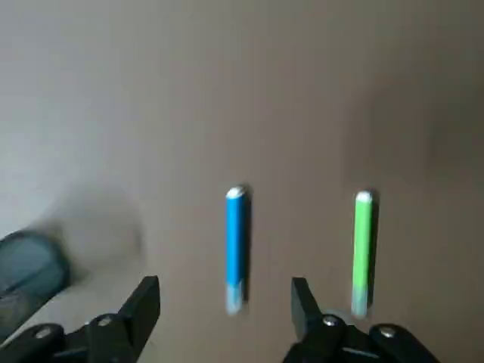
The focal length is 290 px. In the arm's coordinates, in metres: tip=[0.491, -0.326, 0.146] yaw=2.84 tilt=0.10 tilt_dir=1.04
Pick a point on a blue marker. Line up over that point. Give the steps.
Blue marker: at (235, 242)
Spot straight below the gripper: (237, 209)
Offset right in the picture: about -0.003 m
Offset up in the picture: about -0.035 m
Picture right, in the arm's axes = (cos(yaw), sin(yaw)) = (cos(2.84), sin(2.84)) = (-0.955, 0.297)
Picture up, in the arm's axes = (-sin(yaw), cos(yaw)) = (-0.297, -0.955)
Move = offset right * picture right + offset up * picture up = -0.003 * (-0.955, 0.297) + (-0.035) * (-0.297, -0.955) = (0.013, 0.033) m
Goal = tip + move = (0.491, -0.326) + (0.013, 0.033) = (0.504, -0.293) m
Length of the move = sqrt(0.013^2 + 0.033^2) = 0.035 m
Lined up to begin with (within 0.02 m)? 0.035 >= 0.02, so no
